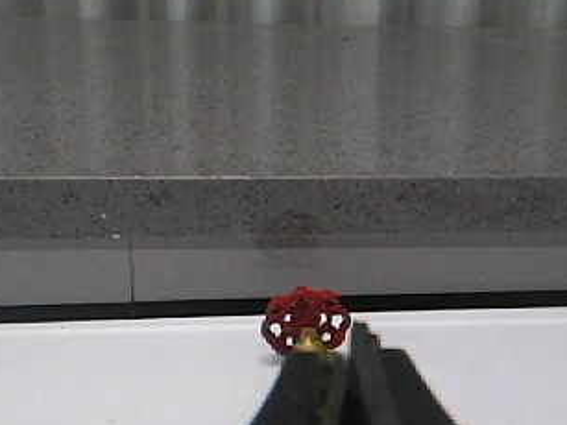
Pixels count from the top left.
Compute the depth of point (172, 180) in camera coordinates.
56.0 cm
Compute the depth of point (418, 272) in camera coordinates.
60.7 cm
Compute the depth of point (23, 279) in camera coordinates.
59.0 cm
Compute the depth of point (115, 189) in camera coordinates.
56.0 cm
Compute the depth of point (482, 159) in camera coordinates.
59.7 cm
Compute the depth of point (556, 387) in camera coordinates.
51.2 cm
